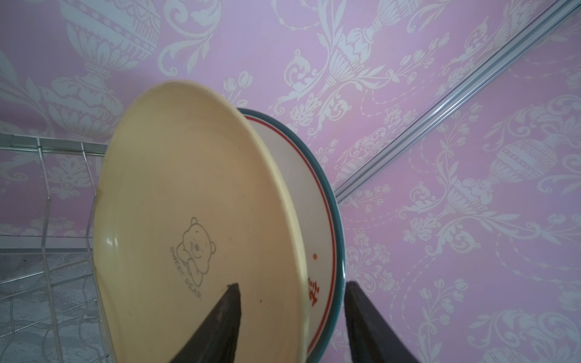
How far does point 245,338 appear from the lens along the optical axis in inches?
4.66

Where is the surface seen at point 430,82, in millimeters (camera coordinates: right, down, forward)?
(323, -205, 470)

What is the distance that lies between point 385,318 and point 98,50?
2.418ft

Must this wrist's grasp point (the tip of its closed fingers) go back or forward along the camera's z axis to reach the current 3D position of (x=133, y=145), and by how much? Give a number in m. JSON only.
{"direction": "forward", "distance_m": 0.063}

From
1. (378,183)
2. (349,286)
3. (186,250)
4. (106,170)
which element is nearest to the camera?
(349,286)

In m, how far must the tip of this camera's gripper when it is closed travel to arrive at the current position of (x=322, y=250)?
0.037

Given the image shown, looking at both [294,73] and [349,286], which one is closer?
[349,286]

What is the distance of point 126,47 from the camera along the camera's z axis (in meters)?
0.235

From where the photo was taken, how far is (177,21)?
236 millimetres

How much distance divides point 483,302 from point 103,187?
66.6cm

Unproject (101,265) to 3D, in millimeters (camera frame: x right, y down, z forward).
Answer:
(-170, 73, 182)

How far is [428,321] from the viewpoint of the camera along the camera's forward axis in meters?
0.478

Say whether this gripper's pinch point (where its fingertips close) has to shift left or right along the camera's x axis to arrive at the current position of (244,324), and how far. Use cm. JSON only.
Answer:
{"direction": "left", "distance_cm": 2.8}

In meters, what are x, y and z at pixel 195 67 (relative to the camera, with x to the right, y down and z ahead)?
(-0.129, -0.140, 0.276)

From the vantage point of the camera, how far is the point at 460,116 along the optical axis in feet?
1.704

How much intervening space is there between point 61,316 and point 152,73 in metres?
0.382

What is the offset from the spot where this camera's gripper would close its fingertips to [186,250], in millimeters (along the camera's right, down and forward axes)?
(-78, 0, 56)

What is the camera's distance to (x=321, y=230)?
0.416ft

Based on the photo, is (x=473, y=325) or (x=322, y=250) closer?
(x=322, y=250)

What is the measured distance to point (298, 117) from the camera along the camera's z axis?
0.403 meters

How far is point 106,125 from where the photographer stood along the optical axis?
11.22 inches

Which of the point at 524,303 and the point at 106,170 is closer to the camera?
the point at 106,170

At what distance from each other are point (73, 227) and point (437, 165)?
0.811 meters

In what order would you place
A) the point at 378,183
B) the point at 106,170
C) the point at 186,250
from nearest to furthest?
1. the point at 186,250
2. the point at 106,170
3. the point at 378,183

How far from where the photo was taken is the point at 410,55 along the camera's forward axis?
0.393m

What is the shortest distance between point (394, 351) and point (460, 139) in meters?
0.613

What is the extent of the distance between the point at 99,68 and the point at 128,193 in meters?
0.172
